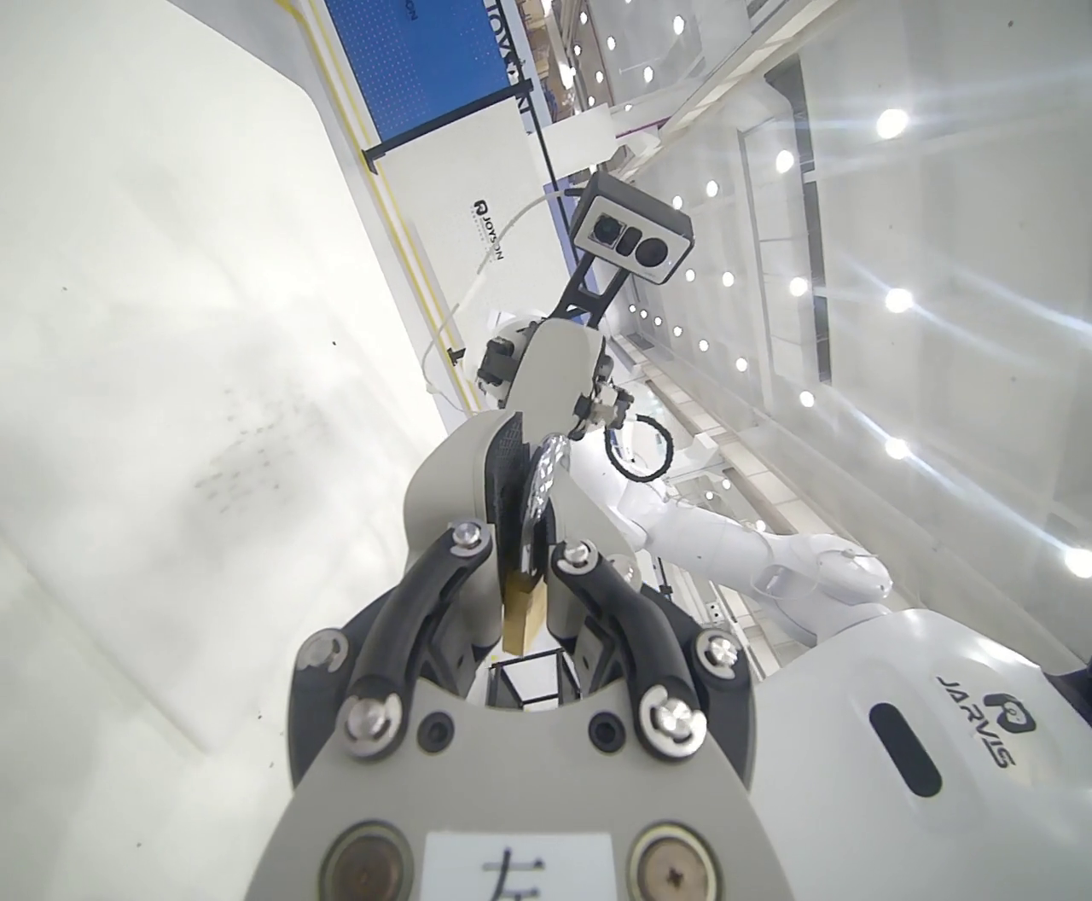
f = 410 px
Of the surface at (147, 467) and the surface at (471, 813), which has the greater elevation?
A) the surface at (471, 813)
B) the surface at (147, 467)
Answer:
A)
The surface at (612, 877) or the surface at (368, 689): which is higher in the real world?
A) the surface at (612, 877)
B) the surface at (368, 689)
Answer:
A)
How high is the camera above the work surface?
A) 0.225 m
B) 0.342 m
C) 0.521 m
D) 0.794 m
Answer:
A)
